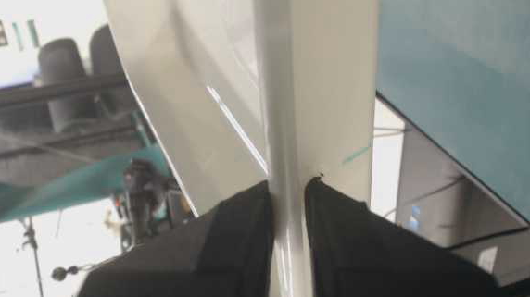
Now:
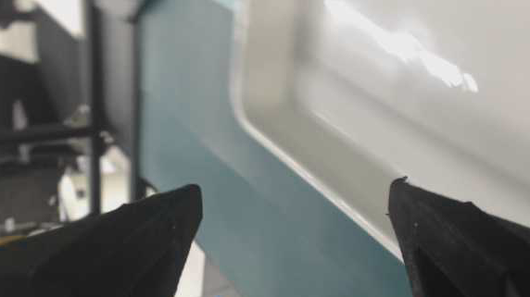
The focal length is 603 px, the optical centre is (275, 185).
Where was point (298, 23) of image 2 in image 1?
out of view
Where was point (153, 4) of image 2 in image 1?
out of view
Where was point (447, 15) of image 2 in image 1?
out of view
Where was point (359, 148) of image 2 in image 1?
out of view
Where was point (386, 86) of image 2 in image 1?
out of view
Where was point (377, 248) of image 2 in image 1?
out of view
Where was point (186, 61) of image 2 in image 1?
out of view
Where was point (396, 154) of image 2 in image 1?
out of view
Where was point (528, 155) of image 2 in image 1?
out of view
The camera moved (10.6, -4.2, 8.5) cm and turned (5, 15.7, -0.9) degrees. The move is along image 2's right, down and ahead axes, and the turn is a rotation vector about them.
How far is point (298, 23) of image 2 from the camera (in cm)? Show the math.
Match in image 1: out of view, so can't triangulate
Depth ≈ 44.4 cm
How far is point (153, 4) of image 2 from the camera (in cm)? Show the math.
Match in image 1: out of view, so can't triangulate
Depth ≈ 63.5 cm
